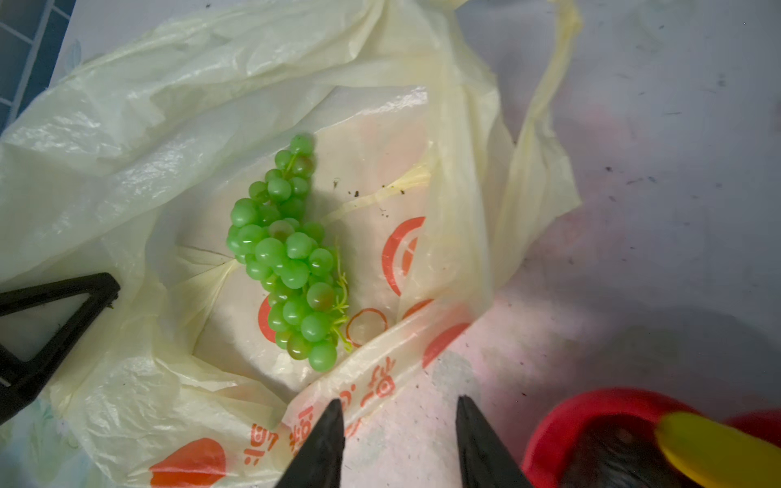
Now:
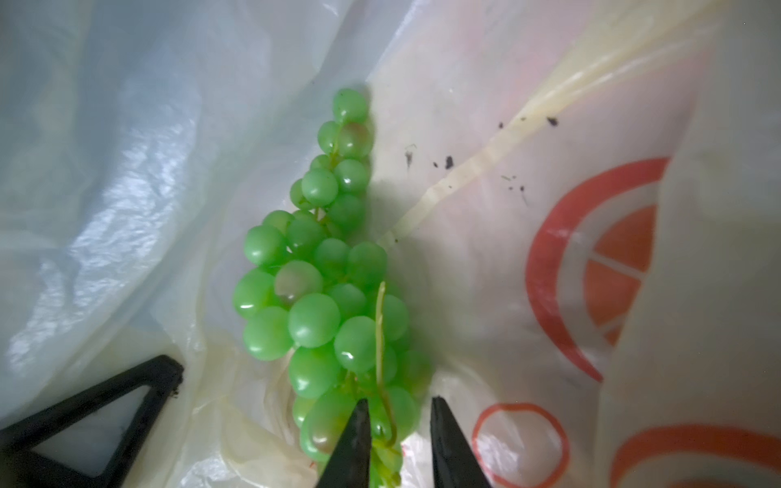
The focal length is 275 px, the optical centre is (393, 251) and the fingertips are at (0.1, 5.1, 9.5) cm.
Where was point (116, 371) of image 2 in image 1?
[65, 276]
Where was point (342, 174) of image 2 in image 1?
[294, 184]
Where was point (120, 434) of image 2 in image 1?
[55, 330]
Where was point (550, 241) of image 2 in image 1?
[393, 241]
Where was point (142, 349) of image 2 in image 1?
[88, 266]
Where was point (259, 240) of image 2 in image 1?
[242, 212]
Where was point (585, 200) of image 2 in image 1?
[407, 227]
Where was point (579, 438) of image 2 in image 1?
[391, 321]
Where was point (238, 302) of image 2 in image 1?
[229, 242]
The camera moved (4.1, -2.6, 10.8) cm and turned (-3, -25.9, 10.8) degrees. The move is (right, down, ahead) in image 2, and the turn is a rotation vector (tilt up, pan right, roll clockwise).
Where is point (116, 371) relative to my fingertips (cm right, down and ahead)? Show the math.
Same point in image 1: (65, 276)
Lens distortion: small
Corrected for the turn = (65, 276) rotated by (3, 25.9, -10.8) degrees = (276, 290)
Disparity in x = 276 − 116 = 160 px
Pixels from centre = 276 − 393 = -117 px
Depth = (focal length × move right − pixels from centre × move ahead) ÷ disparity = (275 × 4.1 − (-117) × 10.8) ÷ 160 = (1127.5 − (-1263.6)) ÷ 160 = 2391.1 ÷ 160 = 14.9 cm
Right of the camera ≈ -15.1 cm
Down from the camera ≈ 6.0 cm
Offset = (right, down, depth) − fingertips = (-15.1, 6.0, 14.9) − (0.1, 5.1, 9.5) = (-15.2, 0.9, 5.4) cm
Between the fingers? no
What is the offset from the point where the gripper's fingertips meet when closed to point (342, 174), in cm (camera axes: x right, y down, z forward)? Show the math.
Same point in image 1: (294, 184)
Lens distortion: small
Corrected for the turn = (294, 184) rotated by (3, 25.9, -10.8) degrees = (410, 181)
Disparity in x = 410 − 342 = 68 px
Pixels from centre = 410 − 393 = 17 px
Depth = (focal length × move right − pixels from centre × move ahead) ÷ disparity = (275 × 4.1 − 17 × 10.8) ÷ 68 = (1127.5 − 183.6) ÷ 68 = 943.9 ÷ 68 = 13.9 cm
Right of the camera ≈ -2.6 cm
Down from the camera ≈ -3.7 cm
Offset = (right, down, depth) − fingertips = (-2.6, -3.7, 13.9) − (0.1, 5.1, 9.5) = (-2.7, -8.8, 4.4) cm
Between the fingers? no
